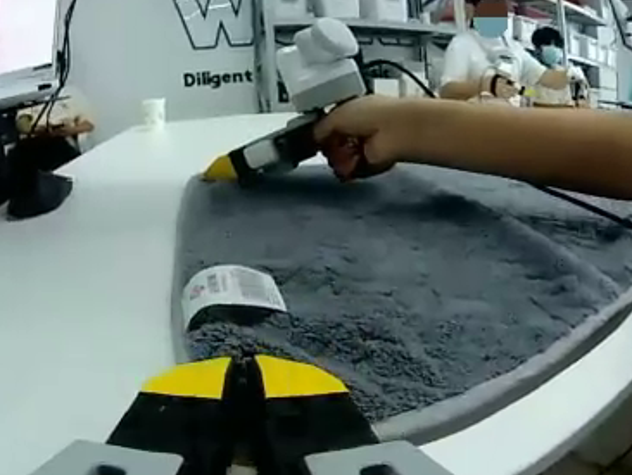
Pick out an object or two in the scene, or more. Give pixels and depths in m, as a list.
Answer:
- white table [7, 335]: 0.127 m

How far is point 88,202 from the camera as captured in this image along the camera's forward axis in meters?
0.317

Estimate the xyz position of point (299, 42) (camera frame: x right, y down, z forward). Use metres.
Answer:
(-0.008, -0.162, 0.276)

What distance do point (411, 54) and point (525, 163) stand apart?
3.147m

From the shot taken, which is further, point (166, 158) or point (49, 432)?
point (166, 158)

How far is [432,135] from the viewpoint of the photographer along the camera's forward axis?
0.874 ft

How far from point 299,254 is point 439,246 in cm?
8.7

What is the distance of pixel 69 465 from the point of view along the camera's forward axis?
0.049 meters

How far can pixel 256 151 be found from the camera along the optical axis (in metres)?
0.309

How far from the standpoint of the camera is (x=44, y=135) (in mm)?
1655

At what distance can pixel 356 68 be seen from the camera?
279mm

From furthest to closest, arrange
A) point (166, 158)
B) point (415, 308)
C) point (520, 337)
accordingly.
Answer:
point (166, 158) → point (415, 308) → point (520, 337)

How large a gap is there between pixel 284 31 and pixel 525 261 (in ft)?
9.334

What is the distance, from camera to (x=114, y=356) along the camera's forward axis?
0.132 m

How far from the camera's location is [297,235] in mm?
234

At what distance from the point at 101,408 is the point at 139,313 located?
0.210 feet

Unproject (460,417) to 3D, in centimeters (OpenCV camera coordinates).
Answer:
(5.1, 6.1, 10.7)

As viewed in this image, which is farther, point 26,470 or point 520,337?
point 520,337
